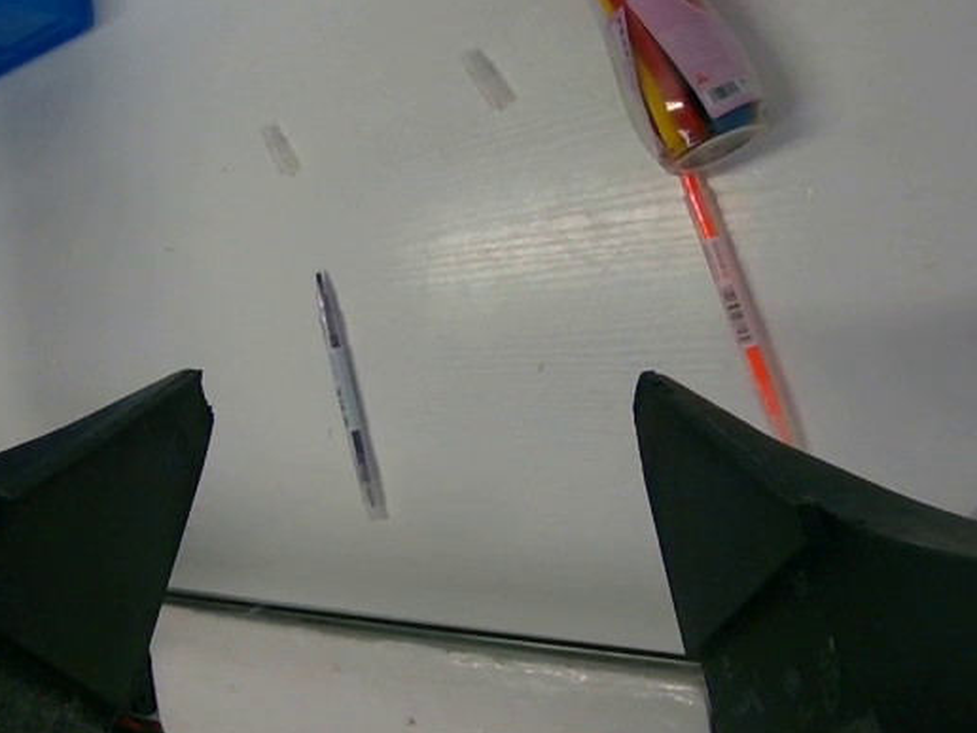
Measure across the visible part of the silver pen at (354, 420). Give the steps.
Actual size ~ 14.4 cm
Edge pixels: (319, 274), (378, 517)
Apparent size = sqrt((378 - 319)**2 + (517 - 274)**2) = 250 px
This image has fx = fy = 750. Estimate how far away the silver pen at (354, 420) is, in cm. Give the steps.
Distance = focal length * actual size / apparent size = 750 * 14.4 / 250 = 43.2 cm
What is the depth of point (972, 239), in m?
0.268
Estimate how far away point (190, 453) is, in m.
0.139
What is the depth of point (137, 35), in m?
0.509
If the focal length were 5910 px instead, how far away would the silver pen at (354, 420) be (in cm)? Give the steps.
Distance = focal length * actual size / apparent size = 5910 * 14.4 / 250 = 340.4 cm
